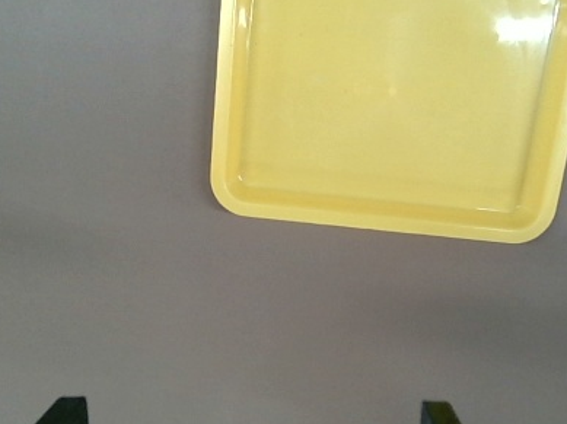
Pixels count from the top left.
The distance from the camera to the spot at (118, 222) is 59 cm.
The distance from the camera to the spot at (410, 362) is 61 cm.
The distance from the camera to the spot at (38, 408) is 65 cm.
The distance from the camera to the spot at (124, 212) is 59 cm.
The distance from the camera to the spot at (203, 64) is 55 cm.
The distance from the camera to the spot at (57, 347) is 63 cm.
